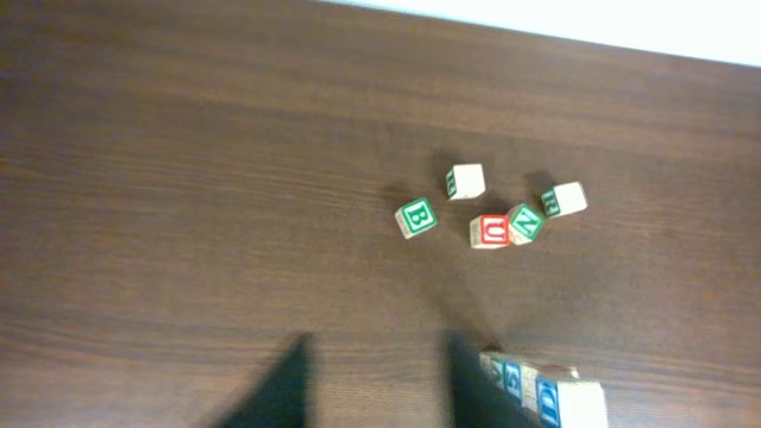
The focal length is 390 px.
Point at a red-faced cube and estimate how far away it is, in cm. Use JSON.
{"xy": [490, 237], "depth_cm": 39.1}
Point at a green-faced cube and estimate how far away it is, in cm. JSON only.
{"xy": [416, 218], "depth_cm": 38.7}
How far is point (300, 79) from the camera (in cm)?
43.6
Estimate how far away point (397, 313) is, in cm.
39.4
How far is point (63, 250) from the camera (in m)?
0.368
